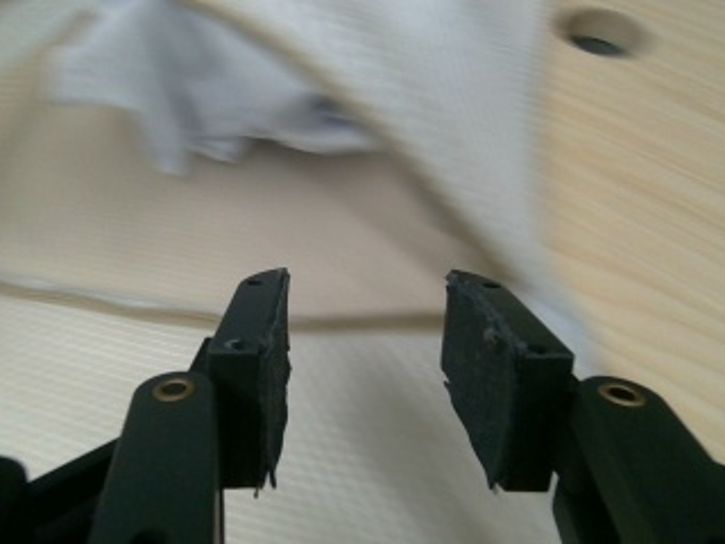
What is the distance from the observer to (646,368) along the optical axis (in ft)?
0.581

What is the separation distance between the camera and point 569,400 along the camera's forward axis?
72 mm

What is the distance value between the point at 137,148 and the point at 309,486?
0.169 m

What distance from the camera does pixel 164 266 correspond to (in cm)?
18.5

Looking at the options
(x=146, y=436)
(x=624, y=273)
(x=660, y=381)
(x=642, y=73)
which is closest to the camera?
(x=146, y=436)

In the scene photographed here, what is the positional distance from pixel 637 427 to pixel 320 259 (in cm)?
13.7

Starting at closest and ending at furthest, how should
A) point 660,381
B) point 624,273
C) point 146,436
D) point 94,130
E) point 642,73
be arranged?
point 146,436, point 660,381, point 624,273, point 94,130, point 642,73

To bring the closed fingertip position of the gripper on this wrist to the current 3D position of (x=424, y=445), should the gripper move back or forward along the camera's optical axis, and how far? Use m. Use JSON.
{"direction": "forward", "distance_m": 0.040}

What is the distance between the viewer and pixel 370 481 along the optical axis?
0.479 ft

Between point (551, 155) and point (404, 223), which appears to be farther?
point (551, 155)

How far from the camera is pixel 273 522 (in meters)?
0.139

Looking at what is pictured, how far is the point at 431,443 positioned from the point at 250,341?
96 mm

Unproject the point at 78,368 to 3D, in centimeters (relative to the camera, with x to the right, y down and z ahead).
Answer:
(-9.9, 3.4, 16.3)

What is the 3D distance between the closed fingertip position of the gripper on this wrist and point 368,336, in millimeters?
60

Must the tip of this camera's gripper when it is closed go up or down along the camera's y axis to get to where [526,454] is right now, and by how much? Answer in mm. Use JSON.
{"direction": "down", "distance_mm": 18}

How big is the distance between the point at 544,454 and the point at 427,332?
0.099 meters

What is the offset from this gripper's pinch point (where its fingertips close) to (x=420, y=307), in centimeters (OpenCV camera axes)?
(2.2, 0.4, 6.6)

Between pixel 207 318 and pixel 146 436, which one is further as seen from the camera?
pixel 207 318

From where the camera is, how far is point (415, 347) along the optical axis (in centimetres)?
17.0

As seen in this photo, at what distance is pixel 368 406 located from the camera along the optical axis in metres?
0.159

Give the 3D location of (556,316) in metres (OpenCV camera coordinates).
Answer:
(0.068, 0.016, 0.180)

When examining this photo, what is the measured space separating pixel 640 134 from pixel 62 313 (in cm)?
26.3

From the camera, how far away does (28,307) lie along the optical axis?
174 millimetres

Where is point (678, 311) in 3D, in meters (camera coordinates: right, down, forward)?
(0.115, 0.015, 0.189)

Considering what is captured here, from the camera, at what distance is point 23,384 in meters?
0.159

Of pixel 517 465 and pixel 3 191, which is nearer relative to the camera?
pixel 517 465

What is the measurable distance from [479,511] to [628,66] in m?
0.244
